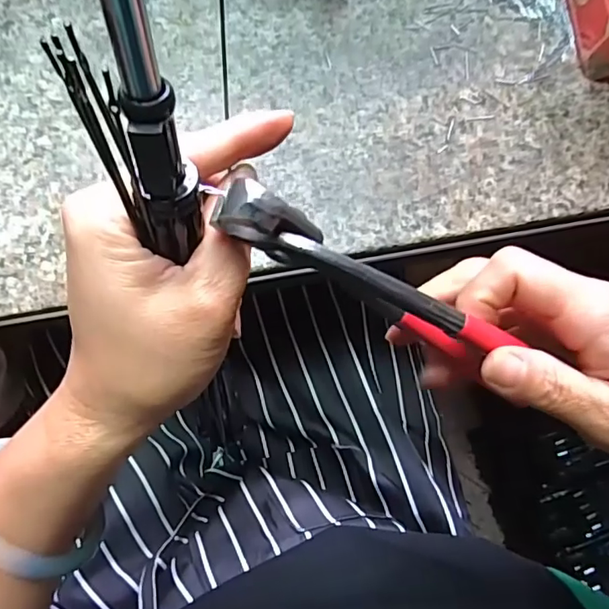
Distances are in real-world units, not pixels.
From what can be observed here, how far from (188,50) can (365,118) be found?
0.377 ft

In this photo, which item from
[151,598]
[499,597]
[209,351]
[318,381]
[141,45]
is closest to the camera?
[141,45]

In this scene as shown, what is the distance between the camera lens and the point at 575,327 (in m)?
0.193

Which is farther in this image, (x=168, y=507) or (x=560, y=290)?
(x=168, y=507)

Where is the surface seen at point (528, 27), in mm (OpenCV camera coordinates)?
(141, -172, 361)

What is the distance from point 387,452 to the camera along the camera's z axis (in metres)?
0.427

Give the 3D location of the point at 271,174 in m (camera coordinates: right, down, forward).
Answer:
(-0.020, -0.076, 0.333)

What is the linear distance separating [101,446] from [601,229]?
91.3cm

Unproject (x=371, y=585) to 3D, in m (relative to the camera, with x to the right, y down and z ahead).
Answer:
(0.035, 0.148, 0.264)

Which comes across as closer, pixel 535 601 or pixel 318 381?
pixel 535 601

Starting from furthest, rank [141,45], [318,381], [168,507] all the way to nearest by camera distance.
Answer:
[318,381], [168,507], [141,45]

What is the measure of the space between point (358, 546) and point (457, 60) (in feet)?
1.011

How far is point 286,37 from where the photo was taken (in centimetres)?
34.7

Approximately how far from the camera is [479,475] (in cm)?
106.8

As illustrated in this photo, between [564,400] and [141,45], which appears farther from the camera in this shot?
[564,400]

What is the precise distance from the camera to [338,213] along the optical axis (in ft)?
1.087

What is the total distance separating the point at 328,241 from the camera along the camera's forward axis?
0.328 m

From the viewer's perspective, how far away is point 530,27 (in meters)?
0.361

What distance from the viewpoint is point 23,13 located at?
33.7 cm

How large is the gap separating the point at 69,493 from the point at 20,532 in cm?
2.7

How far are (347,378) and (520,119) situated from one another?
0.233m

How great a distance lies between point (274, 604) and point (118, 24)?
25.3 cm

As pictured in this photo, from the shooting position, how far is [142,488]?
40.3cm
